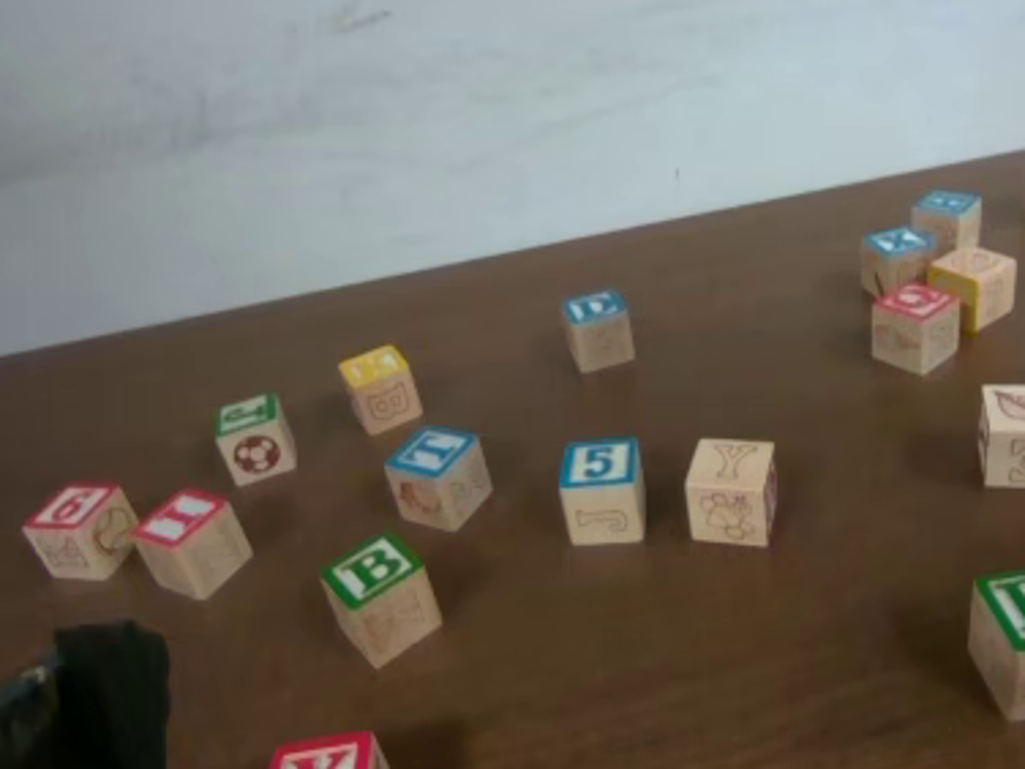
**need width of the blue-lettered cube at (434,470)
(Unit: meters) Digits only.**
0.043

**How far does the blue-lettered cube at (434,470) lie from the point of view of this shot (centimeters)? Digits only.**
36.6

